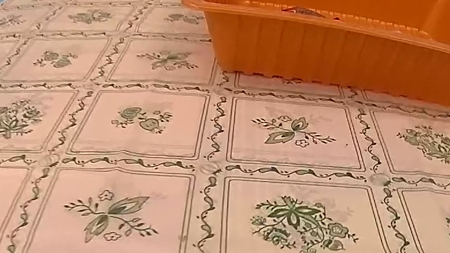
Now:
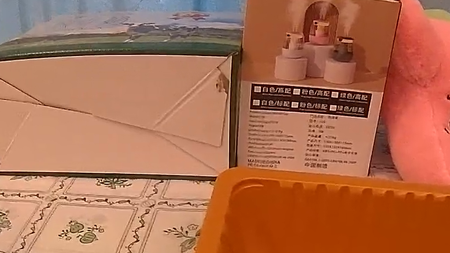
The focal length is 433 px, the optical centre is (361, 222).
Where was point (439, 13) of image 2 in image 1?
out of view
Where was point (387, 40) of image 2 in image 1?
out of view
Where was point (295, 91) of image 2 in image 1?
out of view
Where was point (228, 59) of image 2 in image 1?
out of view
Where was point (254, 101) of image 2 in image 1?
out of view
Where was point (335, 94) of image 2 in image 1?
out of view
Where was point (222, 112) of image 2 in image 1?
out of view
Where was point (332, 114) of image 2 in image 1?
out of view
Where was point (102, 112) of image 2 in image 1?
out of view
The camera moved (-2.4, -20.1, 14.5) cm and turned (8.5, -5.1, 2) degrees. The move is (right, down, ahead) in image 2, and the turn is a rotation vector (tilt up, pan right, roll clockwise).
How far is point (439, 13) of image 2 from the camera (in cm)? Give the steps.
In image 1: out of view, so can't triangulate
Estimated depth ~ 43.4 cm
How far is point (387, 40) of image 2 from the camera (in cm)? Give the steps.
In image 1: out of view, so can't triangulate
Estimated depth ~ 36.3 cm
